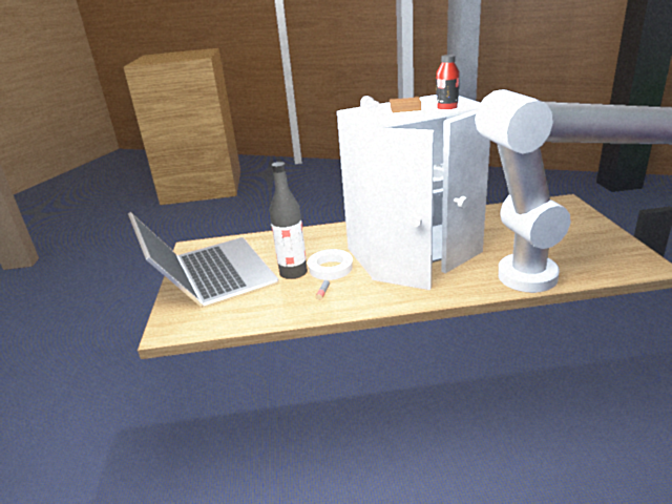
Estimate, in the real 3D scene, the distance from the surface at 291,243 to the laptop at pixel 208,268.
0.27m
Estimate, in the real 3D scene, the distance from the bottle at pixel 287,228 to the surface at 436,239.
0.44m
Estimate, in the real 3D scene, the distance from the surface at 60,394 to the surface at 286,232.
1.30m
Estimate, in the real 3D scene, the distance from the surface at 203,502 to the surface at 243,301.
0.67m
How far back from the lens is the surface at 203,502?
1.49m
